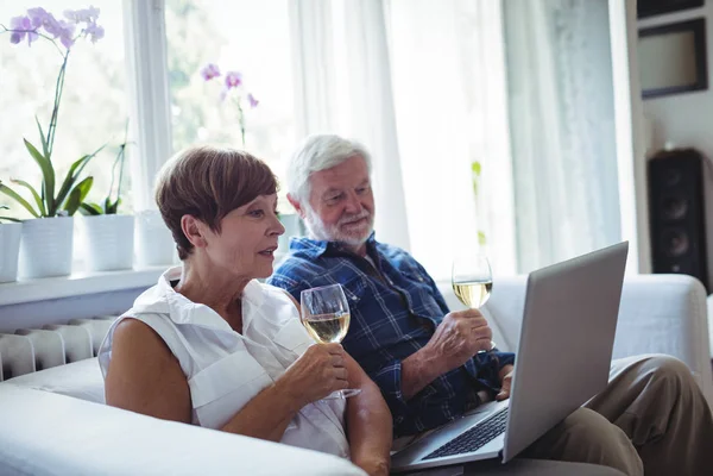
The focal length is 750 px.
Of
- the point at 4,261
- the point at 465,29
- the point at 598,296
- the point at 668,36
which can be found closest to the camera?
the point at 598,296

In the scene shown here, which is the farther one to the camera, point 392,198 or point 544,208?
point 544,208

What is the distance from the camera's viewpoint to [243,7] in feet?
9.20

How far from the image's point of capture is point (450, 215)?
3.33 metres

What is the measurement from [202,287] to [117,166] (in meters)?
1.01

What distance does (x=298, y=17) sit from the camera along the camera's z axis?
2.80 metres

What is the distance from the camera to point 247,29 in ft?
9.25

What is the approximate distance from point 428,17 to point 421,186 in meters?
0.76

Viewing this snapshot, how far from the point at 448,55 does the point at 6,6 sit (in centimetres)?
195

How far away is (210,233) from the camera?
1503 millimetres

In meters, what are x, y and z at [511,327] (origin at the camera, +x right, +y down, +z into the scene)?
(0.50, 0.29, 2.40)

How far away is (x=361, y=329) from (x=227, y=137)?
1.17 metres

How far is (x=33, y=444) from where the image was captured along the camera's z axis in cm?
112

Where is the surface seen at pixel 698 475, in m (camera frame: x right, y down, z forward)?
(0.80, 0.55, 1.75)

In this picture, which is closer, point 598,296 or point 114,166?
point 598,296

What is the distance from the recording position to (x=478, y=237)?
3.61m

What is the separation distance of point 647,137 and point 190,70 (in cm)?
366

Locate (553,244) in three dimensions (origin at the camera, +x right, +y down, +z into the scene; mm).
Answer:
(994, 33, 3793)

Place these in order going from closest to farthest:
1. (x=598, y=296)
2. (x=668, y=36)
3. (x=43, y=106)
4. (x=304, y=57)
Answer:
(x=598, y=296)
(x=43, y=106)
(x=304, y=57)
(x=668, y=36)

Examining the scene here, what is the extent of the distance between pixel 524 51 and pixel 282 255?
1.92 m

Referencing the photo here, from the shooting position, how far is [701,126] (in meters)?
5.01

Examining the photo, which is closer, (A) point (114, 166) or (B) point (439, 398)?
(B) point (439, 398)

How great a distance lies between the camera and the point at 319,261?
6.44ft
